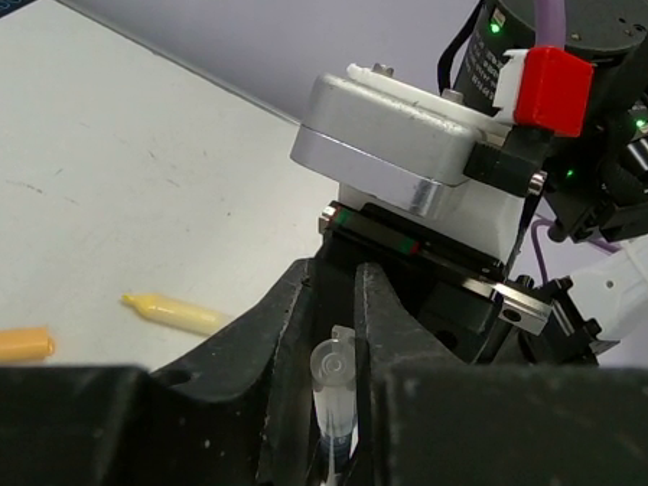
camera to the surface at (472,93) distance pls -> Looks like 20.5cm.
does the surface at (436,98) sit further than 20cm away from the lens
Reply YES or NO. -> NO.
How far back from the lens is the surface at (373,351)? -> Maybe 8.8cm.
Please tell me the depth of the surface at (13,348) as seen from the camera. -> It's about 44.7cm away.
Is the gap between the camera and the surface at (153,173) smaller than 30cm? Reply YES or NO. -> NO.
